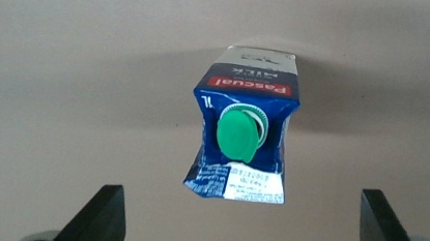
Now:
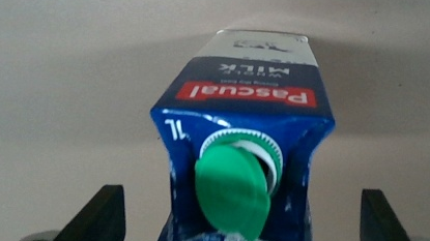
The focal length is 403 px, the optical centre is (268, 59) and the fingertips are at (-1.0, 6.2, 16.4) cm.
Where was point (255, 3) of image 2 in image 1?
[258, 28]
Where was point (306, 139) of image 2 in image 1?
[282, 112]
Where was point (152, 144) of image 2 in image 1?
[169, 129]
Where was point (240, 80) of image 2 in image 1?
[246, 78]
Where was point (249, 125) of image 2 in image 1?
[250, 102]
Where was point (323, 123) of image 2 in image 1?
[293, 104]
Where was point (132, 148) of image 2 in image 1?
[154, 132]
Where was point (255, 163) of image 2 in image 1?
[253, 122]
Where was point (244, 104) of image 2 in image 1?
[247, 91]
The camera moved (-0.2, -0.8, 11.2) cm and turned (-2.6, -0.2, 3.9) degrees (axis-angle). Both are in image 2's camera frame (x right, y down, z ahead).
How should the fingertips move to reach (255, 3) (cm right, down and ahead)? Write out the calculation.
Match in image 1: (258, 28)
Lens distortion: small
With the camera's turn undone = (258, 28) rotated by (2.6, 0.2, -3.9) degrees = (257, 10)
Parallax in y = 10 - 3 = 7 px, too small to triangulate
Estimated depth ≈ 33.0 cm
Right of the camera = (x - centre x) · depth / focal length = (255 - 268) · 33.0 / 403 = -1.1 cm
Down from the camera = (y - centre y) · depth / focal length = (3 - 59) · 33.0 / 403 = -4.6 cm
Offset = (right, down, depth) - fingertips = (-1.1, -4.6, 33.0) - (-1.0, 6.2, 16.4) = (-0.1, -10.8, 16.6) cm
Would closing now pinch that exact spot? no
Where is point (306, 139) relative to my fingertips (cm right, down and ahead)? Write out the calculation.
Match in image 1: (282, 112)
Lens distortion: small
With the camera's turn undone = (282, 112) rotated by (2.6, 0.2, -3.9) degrees = (286, 92)
Parallax in y = 92 - 139 = -47 px
Pixels from centre = 92 - 59 = 33 px
Depth = (focal length · move down - pixels from centre · move ahead) / parallax = (403 · (-0.8) - 33 · 11.2) / (-47) = (-322.4 - 369.6) / (-47) = -692 / (-47) = 14.7 cm
Right of the camera = (x - centre x) · depth / focal length = (306 - 268) · 14.7 / 403 = 1.4 cm
Down from the camera = (y - centre y) · depth / focal length = (139 - 59) · 14.7 / 403 = 2.9 cm
Offset = (right, down, depth) - fingertips = (1.4, 2.9, 14.7) - (-1.0, 6.2, 16.4) = (2.4, -3.3, -1.7) cm
Would closing now pinch that exact spot? no
